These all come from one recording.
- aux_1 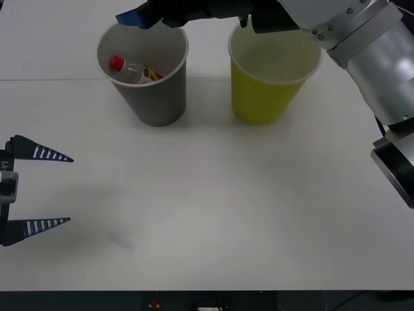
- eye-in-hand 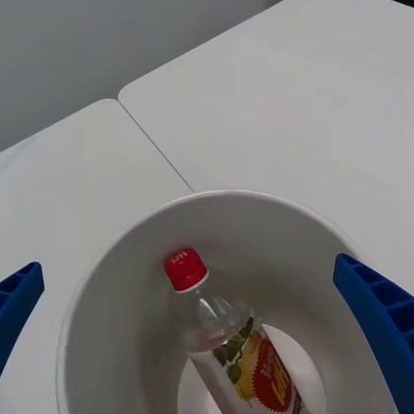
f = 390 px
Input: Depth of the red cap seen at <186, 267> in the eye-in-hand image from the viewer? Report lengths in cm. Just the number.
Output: 31.5
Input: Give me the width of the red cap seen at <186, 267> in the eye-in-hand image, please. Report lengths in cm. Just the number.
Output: 3.0
